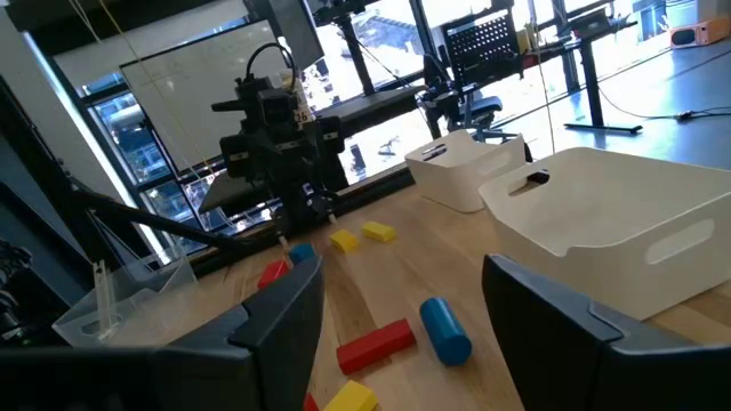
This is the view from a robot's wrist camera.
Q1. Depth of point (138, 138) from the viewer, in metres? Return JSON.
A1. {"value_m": 3.140}

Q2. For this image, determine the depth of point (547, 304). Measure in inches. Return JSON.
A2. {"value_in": 2.9}

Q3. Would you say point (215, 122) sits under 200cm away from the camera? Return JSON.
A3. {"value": false}

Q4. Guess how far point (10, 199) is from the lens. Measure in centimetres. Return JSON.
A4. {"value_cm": 230.5}

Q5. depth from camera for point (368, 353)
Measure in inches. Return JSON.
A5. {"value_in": 13.8}

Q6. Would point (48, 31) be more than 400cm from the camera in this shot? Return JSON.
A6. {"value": false}

